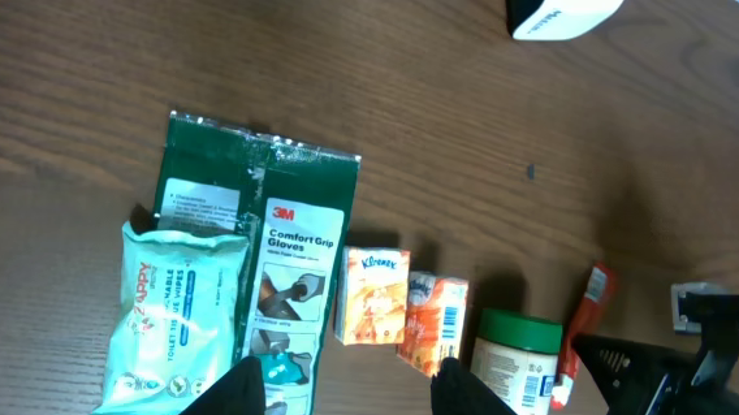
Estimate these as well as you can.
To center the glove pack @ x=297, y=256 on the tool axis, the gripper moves 1.4in to the left and 3.2in down.
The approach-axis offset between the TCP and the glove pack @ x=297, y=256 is 7.9in.
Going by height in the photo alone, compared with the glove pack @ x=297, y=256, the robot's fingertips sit lower.
